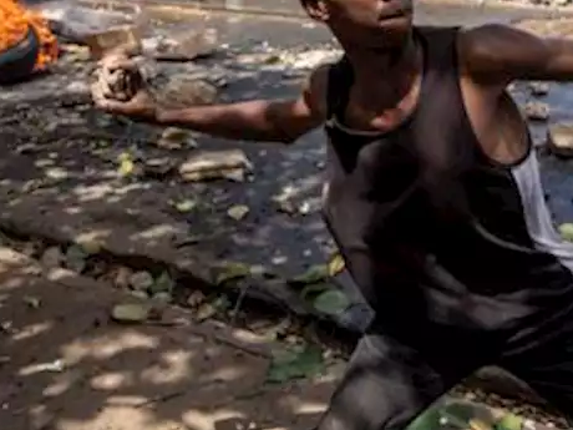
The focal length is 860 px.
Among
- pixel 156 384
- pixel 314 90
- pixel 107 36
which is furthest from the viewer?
pixel 107 36

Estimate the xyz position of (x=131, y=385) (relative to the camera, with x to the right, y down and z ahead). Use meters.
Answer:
(-0.56, 0.62, 3.49)

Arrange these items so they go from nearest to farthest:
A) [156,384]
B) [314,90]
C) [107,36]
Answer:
1. [314,90]
2. [156,384]
3. [107,36]

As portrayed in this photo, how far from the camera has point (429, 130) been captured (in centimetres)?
182

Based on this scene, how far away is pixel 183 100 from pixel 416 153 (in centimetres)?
547

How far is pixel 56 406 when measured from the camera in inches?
134

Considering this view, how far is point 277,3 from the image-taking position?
50.0ft

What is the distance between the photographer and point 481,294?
1.95 metres

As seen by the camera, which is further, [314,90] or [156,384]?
[156,384]

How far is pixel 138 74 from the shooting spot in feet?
8.29

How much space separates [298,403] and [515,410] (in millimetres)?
800

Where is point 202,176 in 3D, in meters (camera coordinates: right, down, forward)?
(-0.52, -0.27, 5.77)

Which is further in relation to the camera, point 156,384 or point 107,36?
point 107,36

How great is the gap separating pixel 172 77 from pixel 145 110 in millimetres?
6775

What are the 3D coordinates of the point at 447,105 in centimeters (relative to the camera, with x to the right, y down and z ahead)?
(35, -24, 181)

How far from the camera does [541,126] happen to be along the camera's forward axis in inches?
259

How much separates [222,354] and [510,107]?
208cm

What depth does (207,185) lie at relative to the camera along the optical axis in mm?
5699

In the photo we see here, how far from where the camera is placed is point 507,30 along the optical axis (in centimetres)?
179

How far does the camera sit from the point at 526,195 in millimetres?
1873

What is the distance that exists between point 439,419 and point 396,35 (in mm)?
1673

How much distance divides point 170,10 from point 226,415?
12082 mm
